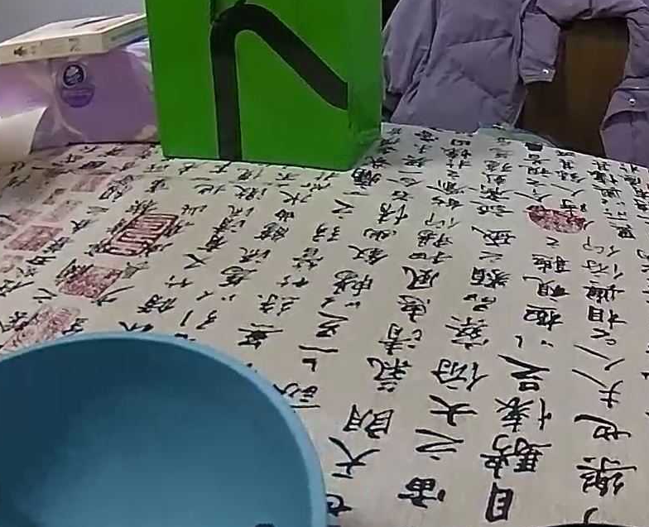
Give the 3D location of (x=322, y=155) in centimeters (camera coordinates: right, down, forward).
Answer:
(-0.1, -8.8, 49.7)

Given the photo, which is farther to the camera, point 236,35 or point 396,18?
point 396,18

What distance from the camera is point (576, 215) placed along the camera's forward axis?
1.434 feet

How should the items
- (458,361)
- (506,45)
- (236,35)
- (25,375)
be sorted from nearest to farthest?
(25,375)
(458,361)
(236,35)
(506,45)

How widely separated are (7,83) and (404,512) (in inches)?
22.57

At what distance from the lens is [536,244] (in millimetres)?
395

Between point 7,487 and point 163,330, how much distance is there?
0.16 m

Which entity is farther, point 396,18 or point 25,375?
point 396,18

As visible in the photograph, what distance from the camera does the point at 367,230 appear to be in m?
0.41

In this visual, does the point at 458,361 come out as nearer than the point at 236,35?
Yes

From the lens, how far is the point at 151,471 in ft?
0.57

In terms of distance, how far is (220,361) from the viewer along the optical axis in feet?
0.51

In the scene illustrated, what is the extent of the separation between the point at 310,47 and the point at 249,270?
0.651 ft

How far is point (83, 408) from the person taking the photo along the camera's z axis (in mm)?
173

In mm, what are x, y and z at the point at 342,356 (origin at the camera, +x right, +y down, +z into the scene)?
(9, 45, 297)

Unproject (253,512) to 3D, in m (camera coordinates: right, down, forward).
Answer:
(-0.019, 0.068, 0.158)

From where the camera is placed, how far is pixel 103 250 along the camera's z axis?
0.40m

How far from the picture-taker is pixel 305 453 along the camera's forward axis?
128mm

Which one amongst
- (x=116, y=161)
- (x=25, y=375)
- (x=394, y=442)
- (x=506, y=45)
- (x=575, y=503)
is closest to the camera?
(x=25, y=375)

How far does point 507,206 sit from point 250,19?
0.793ft

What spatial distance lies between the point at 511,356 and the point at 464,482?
88 millimetres

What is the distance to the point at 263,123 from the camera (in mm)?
501

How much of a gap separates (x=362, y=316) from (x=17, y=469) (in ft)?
0.65
